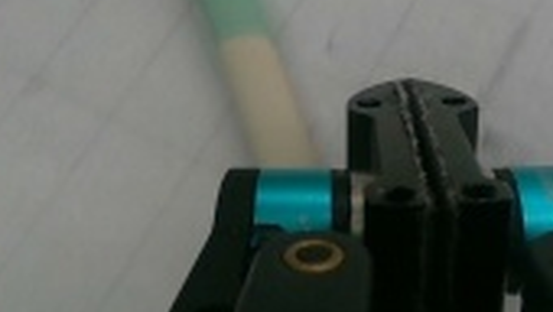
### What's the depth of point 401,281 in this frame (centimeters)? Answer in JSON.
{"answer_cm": 7.5}

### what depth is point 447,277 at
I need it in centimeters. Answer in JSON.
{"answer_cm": 7.6}

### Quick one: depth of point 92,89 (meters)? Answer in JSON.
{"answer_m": 0.132}

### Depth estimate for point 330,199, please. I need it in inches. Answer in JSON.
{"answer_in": 3.2}

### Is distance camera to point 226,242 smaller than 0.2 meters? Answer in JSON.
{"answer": true}

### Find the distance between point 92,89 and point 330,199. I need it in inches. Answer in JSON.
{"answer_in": 2.6}

